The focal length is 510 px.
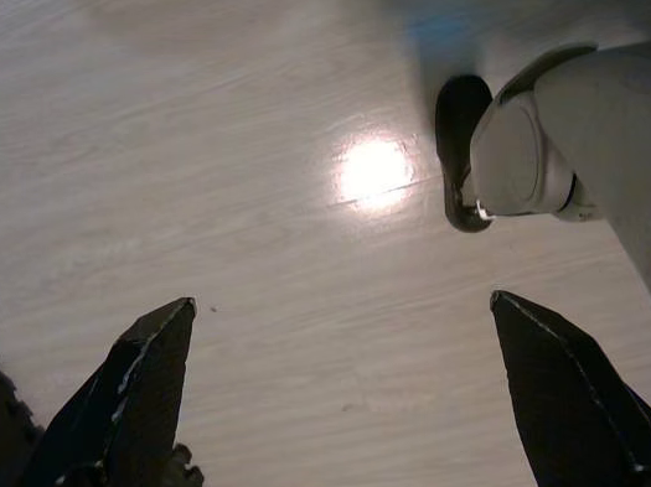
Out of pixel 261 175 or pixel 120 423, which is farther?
pixel 261 175

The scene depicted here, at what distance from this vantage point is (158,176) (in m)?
0.639

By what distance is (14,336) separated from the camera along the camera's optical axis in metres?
0.736

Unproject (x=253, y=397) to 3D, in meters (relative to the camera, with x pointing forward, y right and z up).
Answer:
(0.746, -0.107, -0.227)

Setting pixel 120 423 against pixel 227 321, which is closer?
pixel 120 423

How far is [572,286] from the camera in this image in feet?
2.137

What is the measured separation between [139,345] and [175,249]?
61.5cm

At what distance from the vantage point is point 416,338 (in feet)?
2.306

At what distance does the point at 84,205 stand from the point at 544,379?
2.217ft

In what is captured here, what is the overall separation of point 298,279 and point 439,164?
0.235m

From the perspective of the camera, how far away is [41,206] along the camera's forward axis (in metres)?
0.660

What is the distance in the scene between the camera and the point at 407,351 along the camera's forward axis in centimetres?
71.0

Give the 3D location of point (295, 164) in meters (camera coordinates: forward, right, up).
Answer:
(0.625, -0.038, 0.099)

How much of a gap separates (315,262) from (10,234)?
423 mm

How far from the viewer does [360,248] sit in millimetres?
661

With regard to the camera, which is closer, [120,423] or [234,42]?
[120,423]

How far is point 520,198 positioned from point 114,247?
1.821 feet

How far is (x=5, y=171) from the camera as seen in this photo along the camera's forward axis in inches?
25.33

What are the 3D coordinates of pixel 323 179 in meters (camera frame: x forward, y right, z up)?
(0.630, -0.004, 0.081)

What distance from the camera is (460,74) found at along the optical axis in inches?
22.96

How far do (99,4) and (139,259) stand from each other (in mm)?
322
